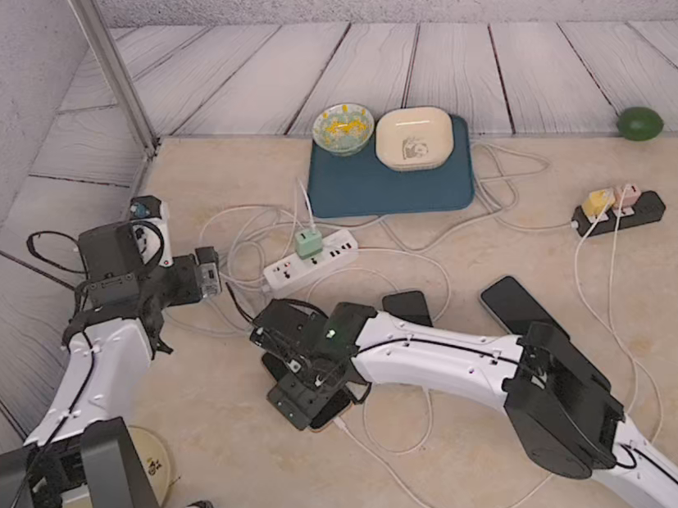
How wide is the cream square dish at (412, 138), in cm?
15.2
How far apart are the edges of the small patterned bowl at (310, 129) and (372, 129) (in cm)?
11.9
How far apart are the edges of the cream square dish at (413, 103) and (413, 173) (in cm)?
14.6
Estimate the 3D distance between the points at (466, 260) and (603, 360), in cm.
26.6
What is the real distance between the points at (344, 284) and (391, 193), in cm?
20.0
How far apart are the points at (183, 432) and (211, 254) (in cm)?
26.6
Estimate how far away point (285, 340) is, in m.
0.715
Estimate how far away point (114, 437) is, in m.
0.434
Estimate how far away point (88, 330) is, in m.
0.600
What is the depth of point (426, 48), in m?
1.126
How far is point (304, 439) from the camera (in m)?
0.864
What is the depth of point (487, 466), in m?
0.836
